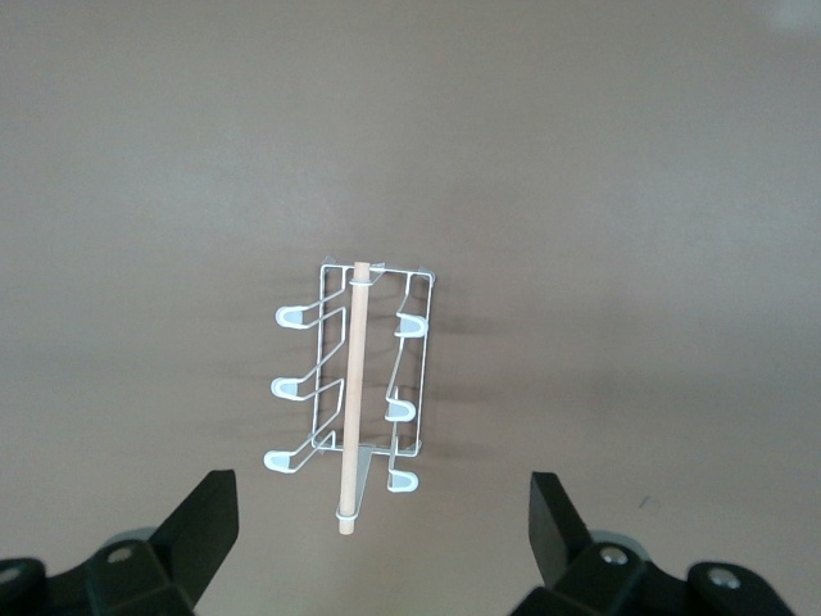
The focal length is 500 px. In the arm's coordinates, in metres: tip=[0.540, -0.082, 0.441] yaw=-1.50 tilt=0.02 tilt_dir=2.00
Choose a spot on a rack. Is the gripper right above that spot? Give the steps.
Rack: at (353, 399)
Going straight down, the gripper lands at: (412, 330)
Error right in the image ≈ -0.050 m
Error up in the image ≈ -0.039 m
Image right, in the arm's axes = (cos(yaw), sin(yaw)) = (cos(-1.50), sin(-1.50)) = (0.071, -0.997)
Image up, in the arm's axes = (-sin(yaw), cos(yaw)) = (0.997, 0.071)
Move = error right × image right + error up × image up = -0.050 × (0.071, -0.997) + (-0.039) × (0.997, 0.071) = (-0.042, 0.047) m
New position = tip + move = (0.540, -0.082) + (-0.042, 0.047) = (0.498, -0.035) m
Length of the move = √((-0.042)² + 0.047²) = 0.063 m
Lined up (within 0.02 m)? 0.063 ≥ 0.02, so no
